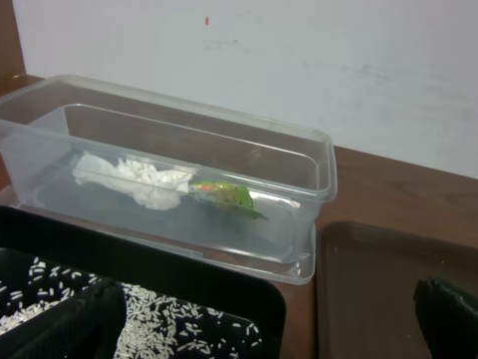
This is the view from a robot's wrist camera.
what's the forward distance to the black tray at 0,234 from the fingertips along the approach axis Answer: about 159 millimeters
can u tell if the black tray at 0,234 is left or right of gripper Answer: left
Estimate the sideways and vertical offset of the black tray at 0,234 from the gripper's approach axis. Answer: left: 234 millimeters, down: 94 millimeters
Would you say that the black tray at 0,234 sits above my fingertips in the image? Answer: yes
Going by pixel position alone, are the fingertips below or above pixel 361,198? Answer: below
